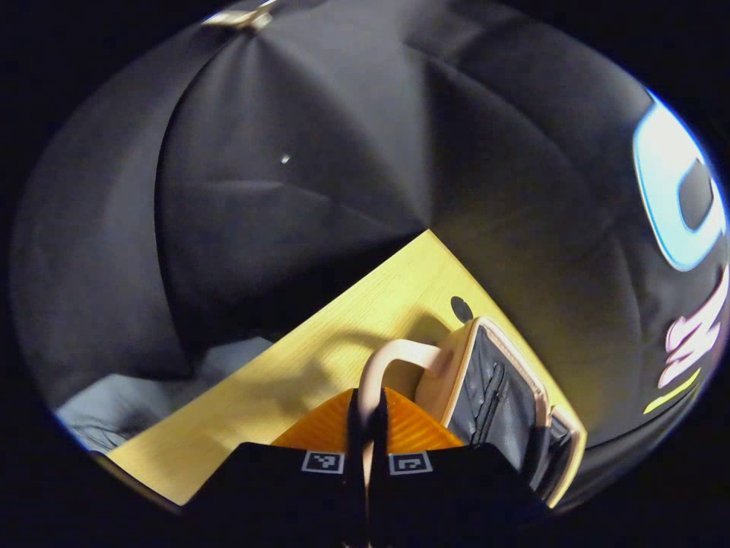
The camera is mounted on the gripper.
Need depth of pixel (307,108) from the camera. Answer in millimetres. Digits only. 244
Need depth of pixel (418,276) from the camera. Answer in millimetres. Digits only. 354
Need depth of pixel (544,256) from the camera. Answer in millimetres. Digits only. 322
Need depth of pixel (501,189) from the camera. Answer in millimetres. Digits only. 309
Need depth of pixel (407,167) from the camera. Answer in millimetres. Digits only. 352
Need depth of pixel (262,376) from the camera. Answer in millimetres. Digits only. 159
